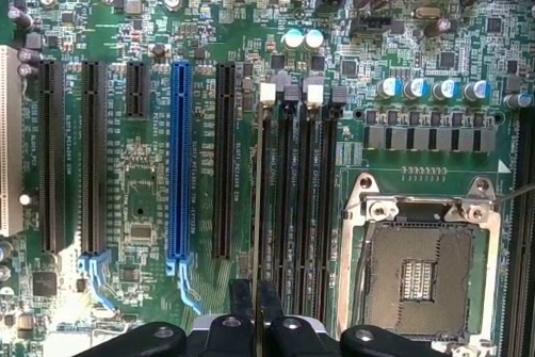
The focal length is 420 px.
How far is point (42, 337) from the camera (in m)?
0.206
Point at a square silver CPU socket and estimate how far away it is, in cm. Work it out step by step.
Location: (416, 262)
Edges: (339, 253), (497, 266)
Apparent size = sqrt((497 - 339)**2 + (266 - 253)**2) = 159 px
Actual size ~ 7.8 cm
Depth = focal length * actual size / apparent size = 420 * 7.8 / 159 = 20.6 cm
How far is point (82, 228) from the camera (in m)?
0.194
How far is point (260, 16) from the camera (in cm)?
19.4
